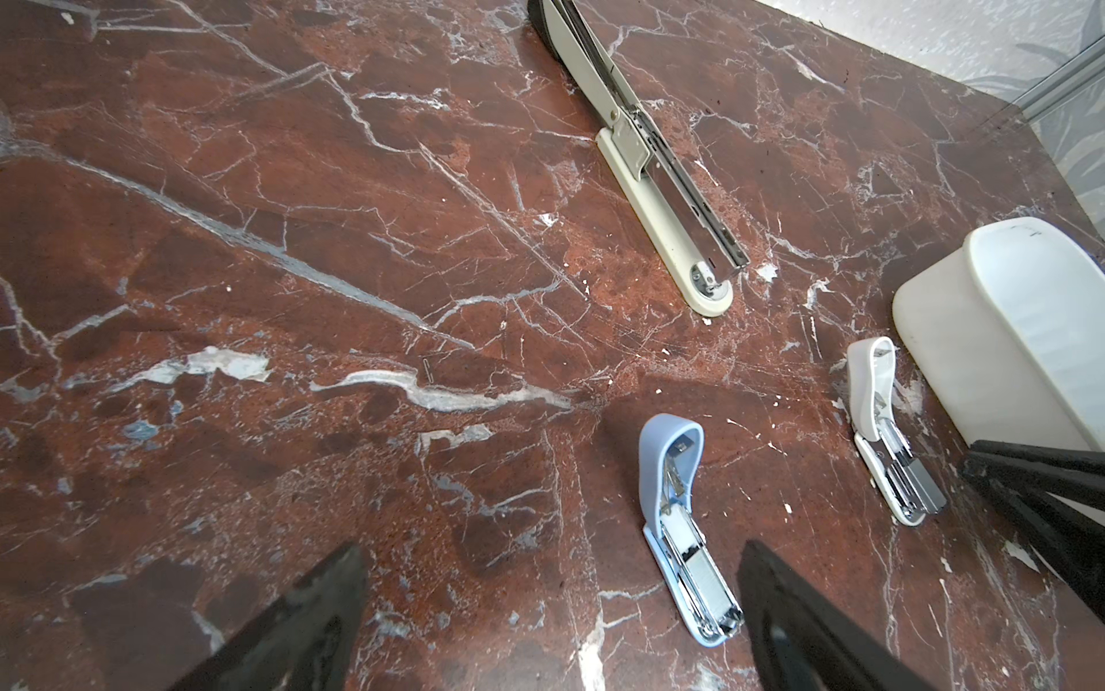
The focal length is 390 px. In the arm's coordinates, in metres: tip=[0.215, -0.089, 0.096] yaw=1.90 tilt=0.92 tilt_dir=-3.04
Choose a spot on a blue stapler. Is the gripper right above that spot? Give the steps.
Blue stapler: pixel (675, 515)
Spot straight below the gripper: (489, 551)
Gap right in the picture ≈ 0.087 m
Gap up in the picture ≈ 0.014 m
Picture right, in the arm's axes = (cos(yaw), sin(yaw)) = (cos(1.90), sin(1.90)) = (-0.323, 0.946)
Picture up, in the arm's axes = (-sin(yaw), cos(yaw)) = (-0.946, -0.323)
Move = gap right × picture right + gap up × picture up = 0.087 × (-0.323, 0.946) + 0.014 × (-0.946, -0.323) = (-0.041, 0.078) m
Target = tip + move = (0.215, -0.089) + (-0.041, 0.078) = (0.174, -0.011) m
Length of the move = √((-0.041)² + 0.078²) = 0.088 m
Lined up (within 0.02 m)? 0.088 ≥ 0.02, so no
